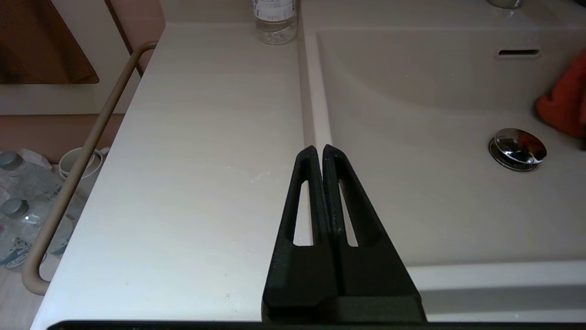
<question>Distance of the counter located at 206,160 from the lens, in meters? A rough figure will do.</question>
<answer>0.32</answer>
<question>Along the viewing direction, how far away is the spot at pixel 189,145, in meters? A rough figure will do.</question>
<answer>0.33</answer>
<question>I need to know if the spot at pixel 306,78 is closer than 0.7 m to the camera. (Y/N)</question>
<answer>Y</answer>
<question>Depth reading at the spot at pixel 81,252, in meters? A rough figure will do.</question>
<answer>0.26</answer>
